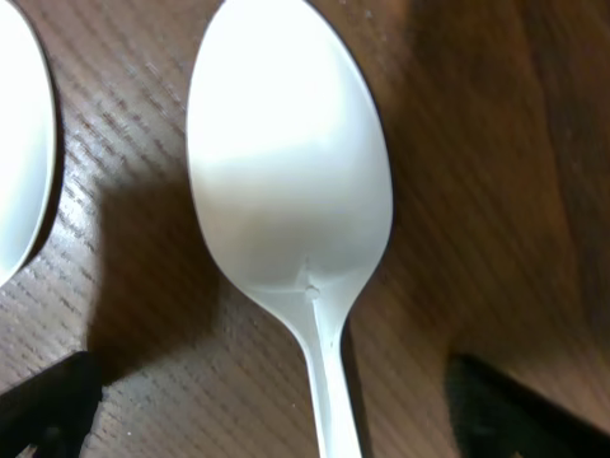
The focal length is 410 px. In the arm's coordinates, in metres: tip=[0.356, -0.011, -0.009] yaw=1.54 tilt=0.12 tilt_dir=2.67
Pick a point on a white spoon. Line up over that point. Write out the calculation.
White spoon: pixel (287, 158)
Where the gripper would land: (262, 367)
Error right in the image ≈ 0.004 m
Error up in the image ≈ 0.051 m
Image right, in the arm's axes = (cos(yaw), sin(yaw)) = (cos(1.54), sin(1.54)) = (0.031, 1.000)
Image up, in the arm's axes = (-sin(yaw), cos(yaw)) = (-1.000, 0.031)
Move = error right × image right + error up × image up = 0.004 × (0.031, 1.000) + 0.051 × (-1.000, 0.031) = (-0.051, 0.006) m
Target = tip + move = (0.356, -0.011) + (-0.051, 0.006) = (0.305, -0.005) m
Length of the move = √((-0.051)² + 0.006²) = 0.051 m
Already lined up (within 0.02 m)? 0.051 ≥ 0.02, so no
